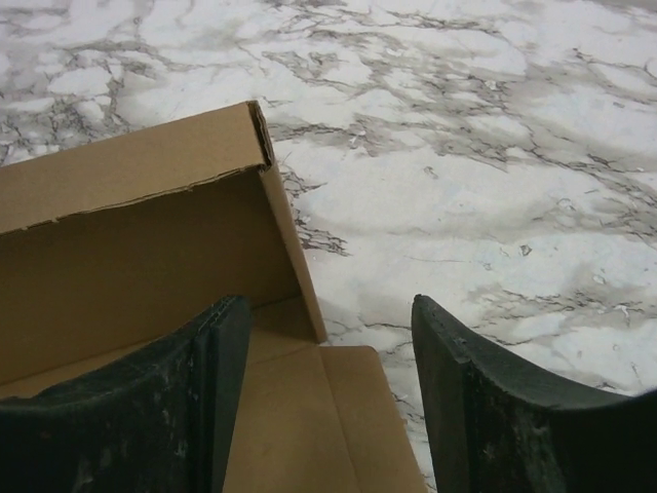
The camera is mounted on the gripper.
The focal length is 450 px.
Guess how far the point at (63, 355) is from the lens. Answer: Approximately 22 cm.
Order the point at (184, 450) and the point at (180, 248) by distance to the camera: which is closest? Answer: The point at (184, 450).
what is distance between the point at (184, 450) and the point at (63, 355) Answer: Approximately 16 cm.
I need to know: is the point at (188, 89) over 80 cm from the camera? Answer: No.
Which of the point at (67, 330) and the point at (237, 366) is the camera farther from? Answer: The point at (67, 330).
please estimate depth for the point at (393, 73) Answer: Approximately 35 cm.
